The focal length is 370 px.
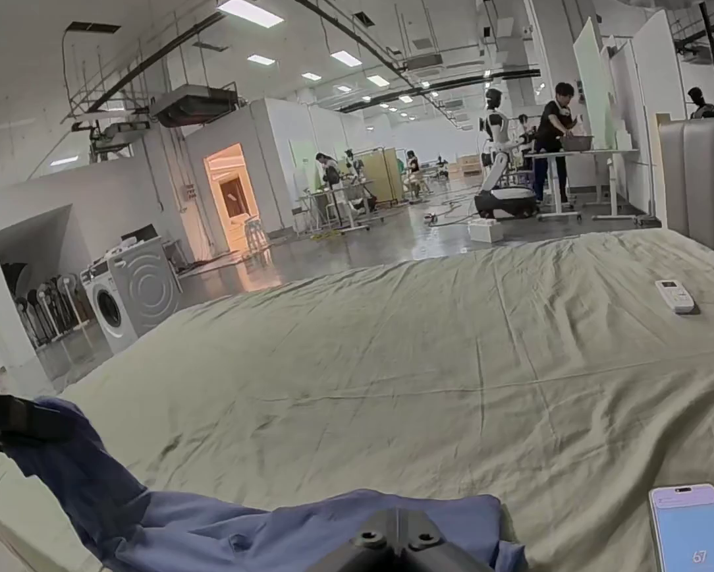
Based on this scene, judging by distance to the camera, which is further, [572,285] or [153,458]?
[572,285]

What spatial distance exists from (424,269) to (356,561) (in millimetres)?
1018

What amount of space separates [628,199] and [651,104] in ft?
4.554

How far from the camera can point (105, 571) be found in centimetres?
28.4

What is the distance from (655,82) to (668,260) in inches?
99.66

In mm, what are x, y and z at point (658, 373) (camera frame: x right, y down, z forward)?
(385, 96, 365)

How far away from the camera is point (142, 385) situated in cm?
80.0

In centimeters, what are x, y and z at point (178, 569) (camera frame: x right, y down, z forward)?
(-17.7, 25.1, 25.4)

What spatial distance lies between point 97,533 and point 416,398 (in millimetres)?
431

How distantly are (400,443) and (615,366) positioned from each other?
0.307 metres

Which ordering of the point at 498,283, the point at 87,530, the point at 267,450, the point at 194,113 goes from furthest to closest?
the point at 194,113 > the point at 498,283 > the point at 267,450 > the point at 87,530

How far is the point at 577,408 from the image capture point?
1.199ft

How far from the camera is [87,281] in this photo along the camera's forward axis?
8.652ft

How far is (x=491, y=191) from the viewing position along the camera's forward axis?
155.44 inches

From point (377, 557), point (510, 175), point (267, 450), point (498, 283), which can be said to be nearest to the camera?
point (377, 557)

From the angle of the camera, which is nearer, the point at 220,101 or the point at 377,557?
the point at 377,557

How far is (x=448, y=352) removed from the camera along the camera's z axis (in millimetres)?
575

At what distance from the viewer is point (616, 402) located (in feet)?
1.142

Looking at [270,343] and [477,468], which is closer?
[477,468]

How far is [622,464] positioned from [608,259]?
2.224ft

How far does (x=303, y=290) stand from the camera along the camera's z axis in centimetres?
120.5

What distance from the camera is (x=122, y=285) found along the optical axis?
2.508m

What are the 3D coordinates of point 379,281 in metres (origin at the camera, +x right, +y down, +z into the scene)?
(0.064, -0.015, 1.064)
